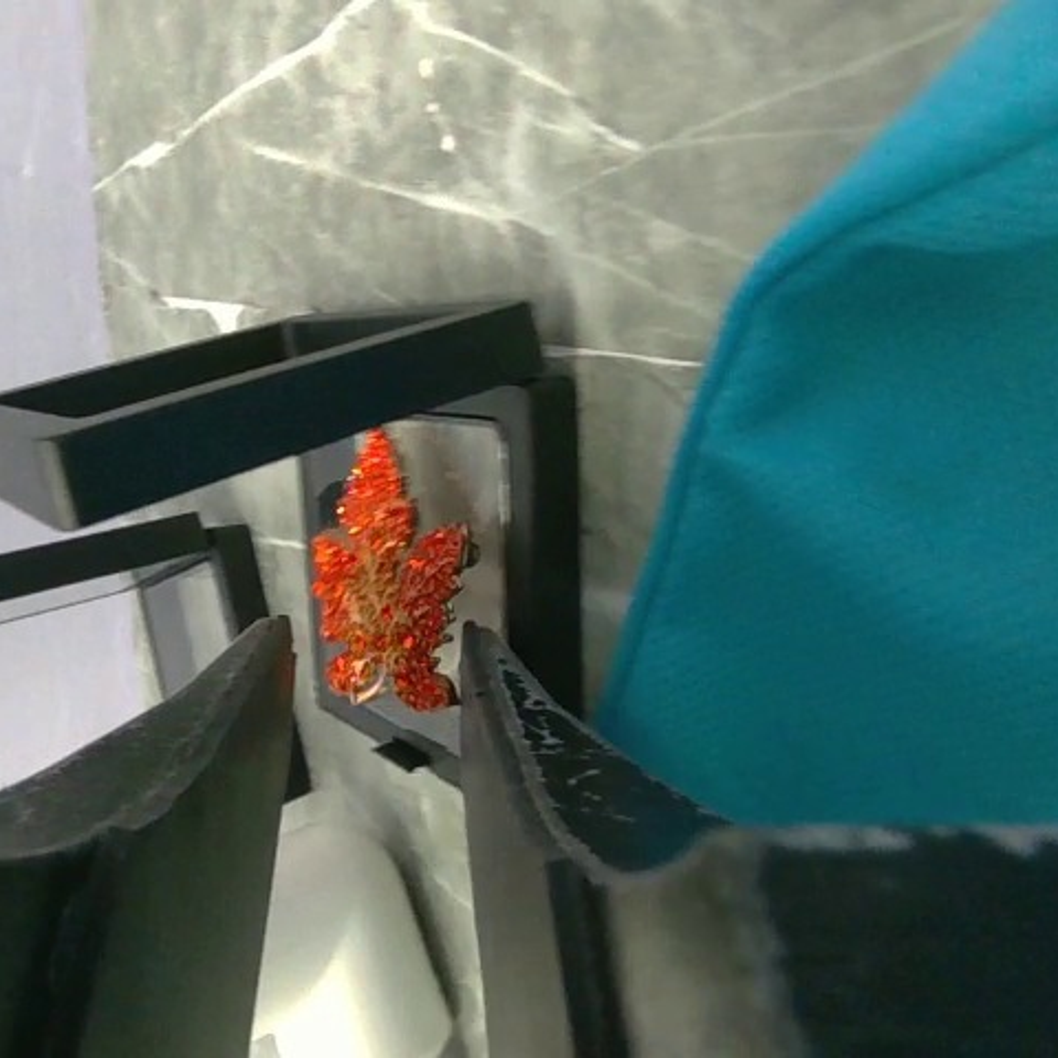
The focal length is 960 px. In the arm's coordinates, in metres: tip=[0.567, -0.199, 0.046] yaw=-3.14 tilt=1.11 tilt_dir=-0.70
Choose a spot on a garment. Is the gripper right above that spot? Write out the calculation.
Garment: at (992, 616)
Spot straight below the gripper: (377, 646)
Gap right in the image ≈ 0.079 m
Gap up in the image ≈ 0.026 m
Image right, in the arm's axes = (cos(yaw), sin(yaw)) = (cos(-3.14), sin(-3.14)) = (-1.000, -0.002)
Image up, in the arm's axes = (-sin(yaw), cos(yaw)) = (0.002, -1.000)
Move = gap right · image right + gap up · image up = 0.079 · (-1.000, -0.002) + 0.026 · (0.002, -1.000) = (-0.079, -0.026) m
New position = tip + move = (0.567, -0.199) + (-0.079, -0.026) = (0.488, -0.225) m
Length of the move = √((-0.079)² + (-0.026)²) = 0.083 m
Lined up (within 0.02 m)? 0.083 ≥ 0.02, so no
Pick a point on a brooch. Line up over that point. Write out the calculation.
Brooch: at (389, 585)
Spot straight below the gripper: (377, 646)
Gap right in the image ≈ 0.005 m
Gap up in the image ≈ 0.012 m
Image right, in the arm's axes = (cos(yaw), sin(yaw)) = (cos(-3.14), sin(-3.14)) = (-1.000, -0.002)
Image up, in the arm's axes = (-sin(yaw), cos(yaw)) = (0.002, -1.000)
Move = gap right · image right + gap up · image up = 0.005 · (-1.000, -0.002) + 0.012 · (0.002, -1.000) = (-0.005, -0.012) m
New position = tip + move = (0.567, -0.199) + (-0.005, -0.012) = (0.562, -0.211) m
Length of the move = √((-0.005)² + (-0.012)²) = 0.013 m
Already lined up (within 0.02 m)? 0.013 < 0.02, so yes
